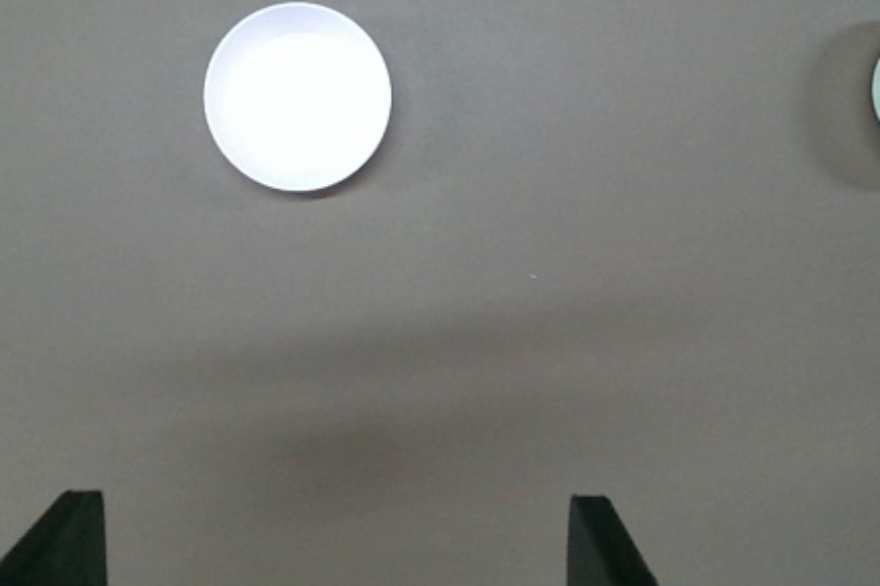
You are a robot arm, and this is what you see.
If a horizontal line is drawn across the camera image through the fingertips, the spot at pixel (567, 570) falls below it.
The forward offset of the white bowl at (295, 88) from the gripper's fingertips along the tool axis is 0.382 m.
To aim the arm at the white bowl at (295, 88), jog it 0.055 m to the left and 0.114 m up.
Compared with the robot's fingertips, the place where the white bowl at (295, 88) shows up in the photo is higher.
